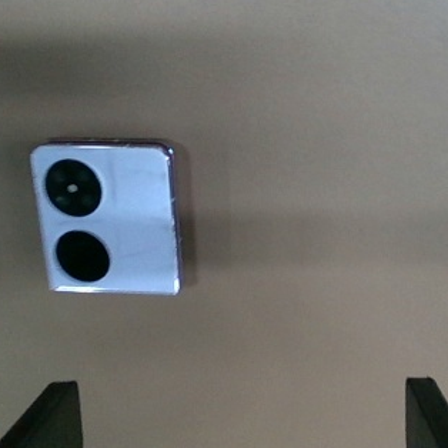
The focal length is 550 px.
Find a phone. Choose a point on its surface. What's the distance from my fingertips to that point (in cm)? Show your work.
Where the fingertips would meet: at (243, 388), depth: about 16.4 cm
Phone: at (103, 191), depth: about 28.3 cm
Ahead = object depth - fingertip depth = 28.3 - 16.4 = 11.9 cm
Right of the fingertips: about -8.0 cm
Down from the fingertips: about -5.8 cm
Total distance = sqrt(ahead^2 + right^2 + down^2) = sqrt(11.9^2 + (-8.0)^2 + (-5.8)^2) = 15.5 cm
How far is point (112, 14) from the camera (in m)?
0.27
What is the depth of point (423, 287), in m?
0.30
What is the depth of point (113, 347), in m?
0.33
